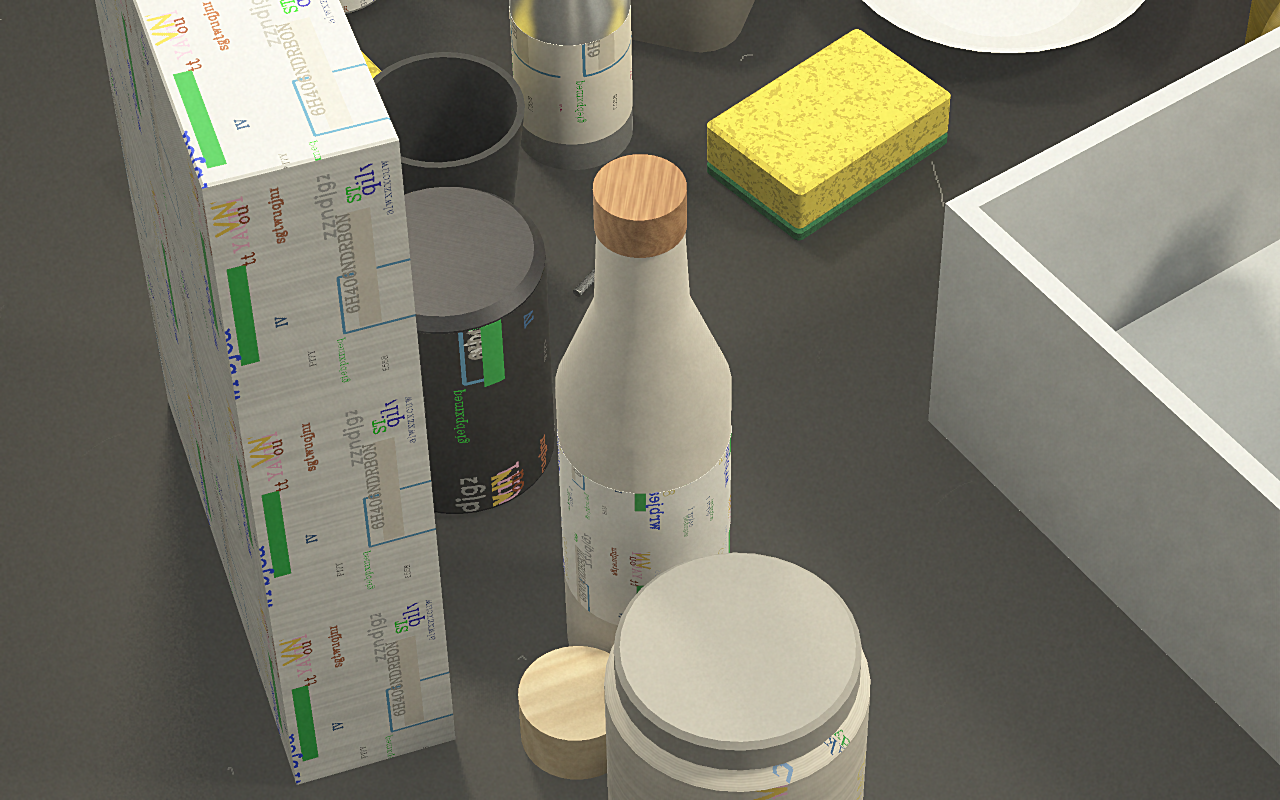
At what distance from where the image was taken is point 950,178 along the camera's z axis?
137.2 cm

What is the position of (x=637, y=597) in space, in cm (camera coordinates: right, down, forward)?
(-0.1, 6.6, 109.2)

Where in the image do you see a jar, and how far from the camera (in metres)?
(736, 687), 1.067 metres

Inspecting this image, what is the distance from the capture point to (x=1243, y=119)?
126.4 centimetres

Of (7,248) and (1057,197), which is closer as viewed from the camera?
(1057,197)

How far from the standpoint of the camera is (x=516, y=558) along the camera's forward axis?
4.064 feet

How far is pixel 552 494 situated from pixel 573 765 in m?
0.13

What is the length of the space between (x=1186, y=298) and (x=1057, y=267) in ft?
0.30

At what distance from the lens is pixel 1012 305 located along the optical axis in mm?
1185

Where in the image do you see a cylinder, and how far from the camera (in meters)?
[565,712], 1.161 meters

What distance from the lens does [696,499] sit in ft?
3.68

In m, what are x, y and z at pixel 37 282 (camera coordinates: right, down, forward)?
(-0.246, -0.048, 1.338)

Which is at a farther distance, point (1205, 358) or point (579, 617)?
point (1205, 358)

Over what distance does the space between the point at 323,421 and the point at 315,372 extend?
0.076ft

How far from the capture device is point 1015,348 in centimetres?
119.7

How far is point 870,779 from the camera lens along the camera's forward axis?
1.17 m

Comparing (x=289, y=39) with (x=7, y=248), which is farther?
(x=7, y=248)

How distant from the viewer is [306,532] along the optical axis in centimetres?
107.2

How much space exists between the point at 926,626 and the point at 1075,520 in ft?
0.22
